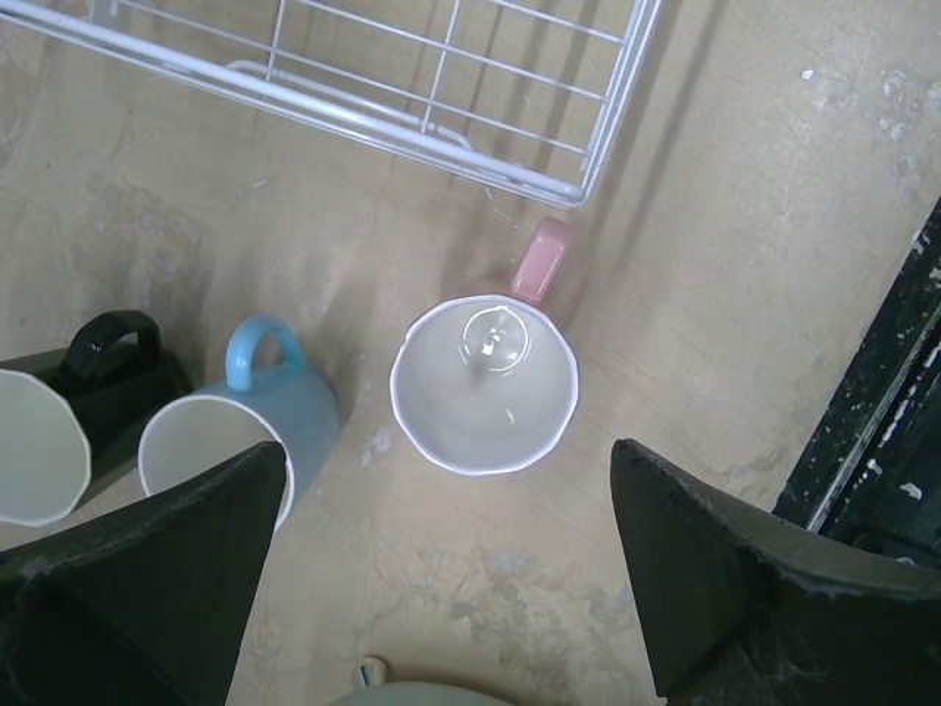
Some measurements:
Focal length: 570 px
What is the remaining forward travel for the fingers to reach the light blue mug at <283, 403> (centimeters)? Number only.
10.3
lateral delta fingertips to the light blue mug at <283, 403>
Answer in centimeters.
left by 9.3
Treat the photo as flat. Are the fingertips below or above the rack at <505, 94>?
below
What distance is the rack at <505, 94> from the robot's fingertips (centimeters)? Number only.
24.9
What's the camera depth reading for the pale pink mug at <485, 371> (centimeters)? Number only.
36.5
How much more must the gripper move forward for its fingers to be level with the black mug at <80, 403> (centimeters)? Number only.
9.1
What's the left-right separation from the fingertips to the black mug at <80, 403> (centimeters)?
left by 18.7
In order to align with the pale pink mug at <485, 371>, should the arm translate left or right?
right
